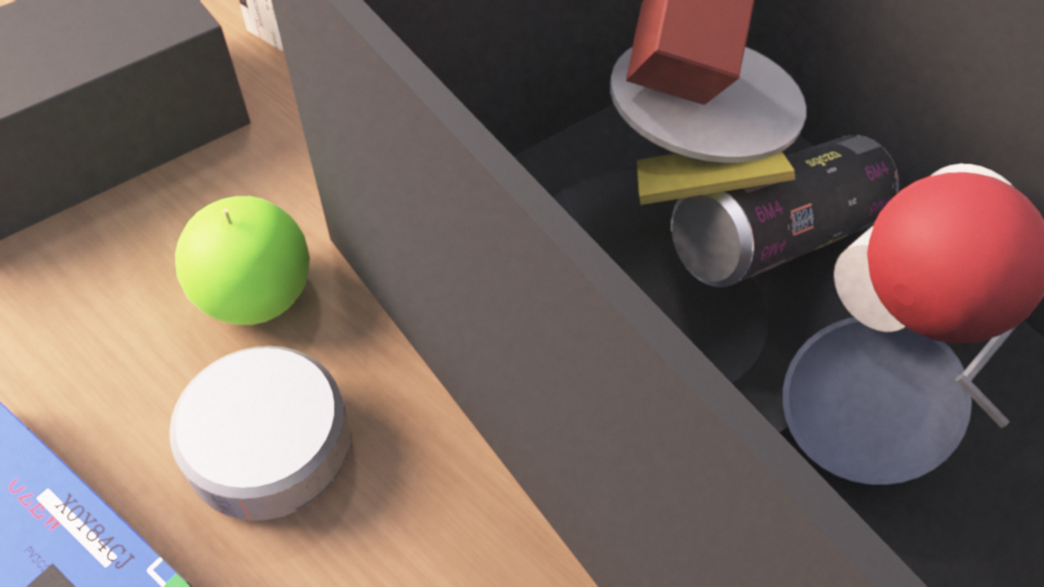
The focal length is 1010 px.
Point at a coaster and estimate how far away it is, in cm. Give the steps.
Location: (723, 121)
Opposite edges: (615, 105), (804, 105)
Size in pixels = 804 − 615 = 189 px
Physical size ≈ 10.3 cm
Depth = focal length × physical size ÷ size in pixels = 1010 × 10.3 ÷ 189 = 55.0 cm
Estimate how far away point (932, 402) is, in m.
0.494
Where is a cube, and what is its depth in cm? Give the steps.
Location: (689, 46)
Opposite edges: (635, 34), (743, 55)
Size in pixels = √((743 − 635)² + (55 − 34)²) = 110 px
Physical size ≈ 5.6 cm
Depth = focal length × physical size ÷ size in pixels = 1010 × 5.6 ÷ 110 = 51.4 cm
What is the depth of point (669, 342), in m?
0.302
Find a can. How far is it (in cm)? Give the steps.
Location: (261, 433)
Opposite edges: (183, 472), (340, 394)
Size in pixels = √((340 − 183)² + (472 − 394)²) = 175 px
Physical size ≈ 8.3 cm
Depth = focal length × physical size ÷ size in pixels = 1010 × 8.3 ÷ 175 = 47.9 cm
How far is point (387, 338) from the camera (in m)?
0.563
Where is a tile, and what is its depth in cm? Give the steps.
Location: (705, 175)
Opposite edges: (638, 182), (785, 158)
Size in pixels = √((785 − 638)² + (182 − 158)²) = 149 px
Physical size ≈ 7.3 cm
Depth = focal length × physical size ÷ size in pixels = 1010 × 7.3 ÷ 149 = 49.5 cm
